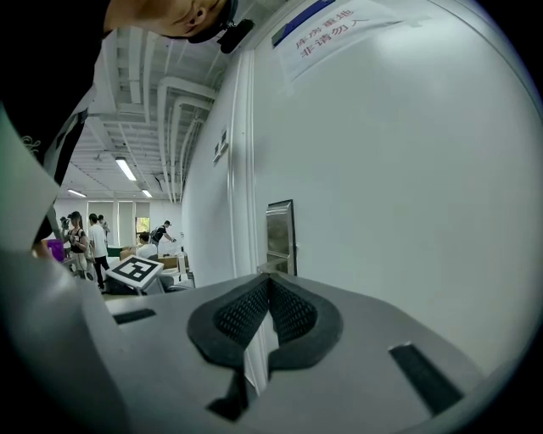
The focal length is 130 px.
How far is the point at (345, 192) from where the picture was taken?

16.1 cm

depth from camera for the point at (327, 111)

17.0 cm

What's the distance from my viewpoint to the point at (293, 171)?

23.3 cm

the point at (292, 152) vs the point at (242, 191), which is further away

The point at (242, 191)

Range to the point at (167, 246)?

342.6 cm

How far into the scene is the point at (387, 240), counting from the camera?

12.0 cm

